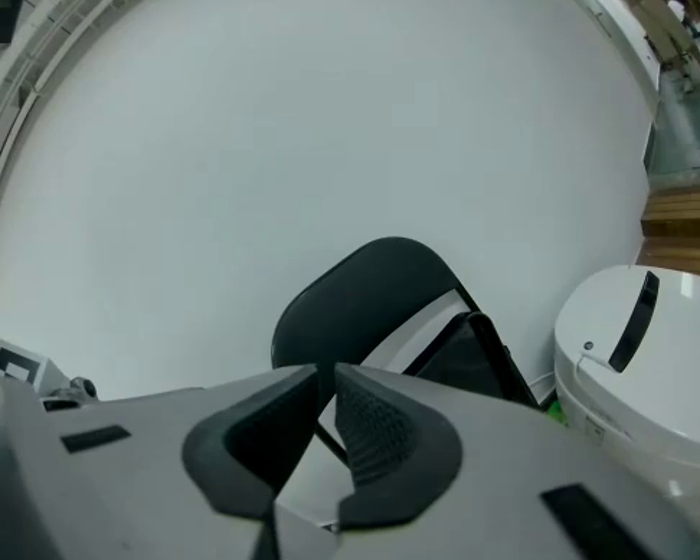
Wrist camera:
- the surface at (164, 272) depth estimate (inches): 18.0
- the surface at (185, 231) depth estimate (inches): 17.8
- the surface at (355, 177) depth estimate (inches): 19.1
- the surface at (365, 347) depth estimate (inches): 17.3
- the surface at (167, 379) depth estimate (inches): 19.4
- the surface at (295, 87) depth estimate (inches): 16.9
